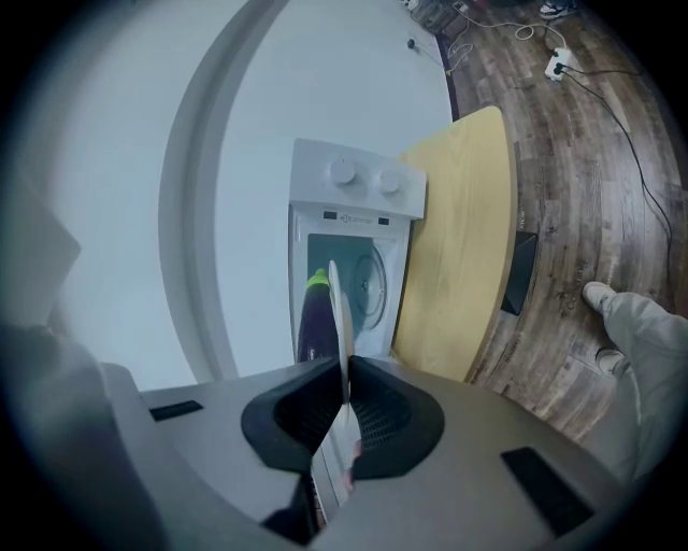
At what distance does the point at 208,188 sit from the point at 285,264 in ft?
1.524

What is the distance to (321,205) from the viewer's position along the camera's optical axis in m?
0.233

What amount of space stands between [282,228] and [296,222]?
0.439 m

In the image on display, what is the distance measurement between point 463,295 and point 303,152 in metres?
0.326

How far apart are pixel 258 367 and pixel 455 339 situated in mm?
913

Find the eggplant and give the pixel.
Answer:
(315, 318)

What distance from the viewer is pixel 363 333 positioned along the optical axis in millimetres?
462

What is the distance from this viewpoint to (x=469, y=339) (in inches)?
8.36

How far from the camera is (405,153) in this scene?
1.070 feet

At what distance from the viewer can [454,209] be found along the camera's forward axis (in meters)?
0.236

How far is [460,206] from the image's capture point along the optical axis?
22.4cm

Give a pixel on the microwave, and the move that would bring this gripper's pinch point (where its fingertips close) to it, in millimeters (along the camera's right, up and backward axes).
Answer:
(360,232), offset (34, 127, -181)

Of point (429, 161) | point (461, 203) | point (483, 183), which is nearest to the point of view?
point (483, 183)

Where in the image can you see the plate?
[338,306]

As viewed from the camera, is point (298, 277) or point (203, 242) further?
point (203, 242)

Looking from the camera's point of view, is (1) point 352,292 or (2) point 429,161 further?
(1) point 352,292

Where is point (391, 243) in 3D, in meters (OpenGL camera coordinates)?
(0.098, 0.064, -0.334)

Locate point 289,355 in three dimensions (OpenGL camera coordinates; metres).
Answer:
(-0.294, -0.428, -0.774)

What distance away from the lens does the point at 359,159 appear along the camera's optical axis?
21.8cm

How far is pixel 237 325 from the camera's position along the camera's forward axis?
0.662m
